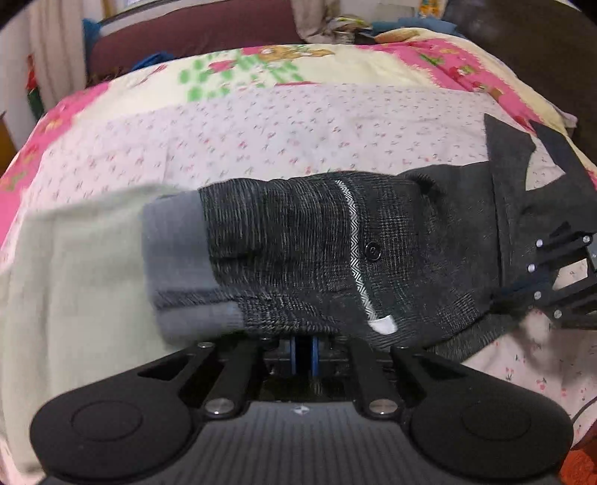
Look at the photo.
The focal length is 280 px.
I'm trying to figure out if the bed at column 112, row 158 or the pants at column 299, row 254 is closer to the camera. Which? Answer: The pants
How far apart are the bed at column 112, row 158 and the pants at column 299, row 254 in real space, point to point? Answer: About 38.0 centimetres
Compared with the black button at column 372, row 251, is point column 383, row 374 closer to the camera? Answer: Yes
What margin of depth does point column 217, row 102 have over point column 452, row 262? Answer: About 25.2 centimetres
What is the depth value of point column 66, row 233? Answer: About 15.9 centimetres
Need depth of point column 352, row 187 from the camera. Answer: About 21.0 centimetres
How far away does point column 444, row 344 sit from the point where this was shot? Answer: About 19.2 centimetres
